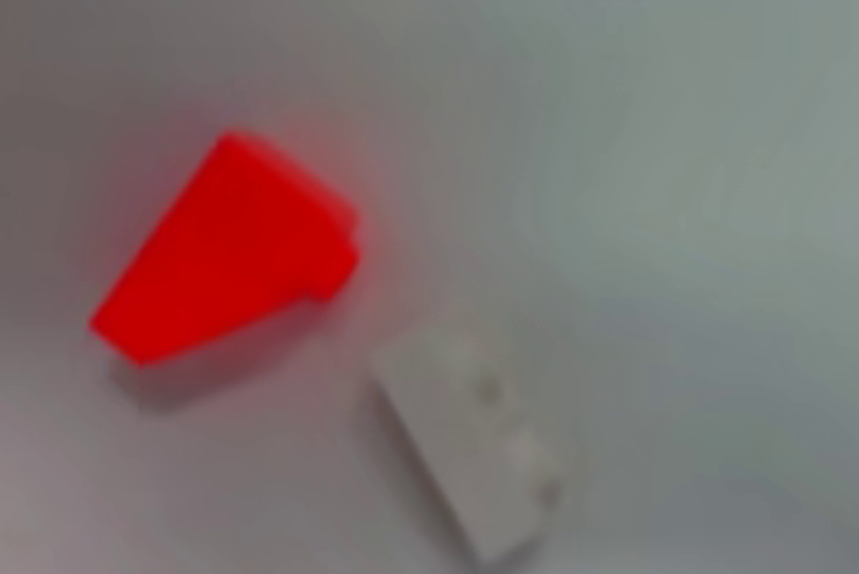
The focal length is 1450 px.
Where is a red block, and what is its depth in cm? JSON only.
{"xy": [253, 239], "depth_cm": 19.2}
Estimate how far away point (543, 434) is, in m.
0.203
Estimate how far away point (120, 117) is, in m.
0.207
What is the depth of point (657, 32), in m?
0.201
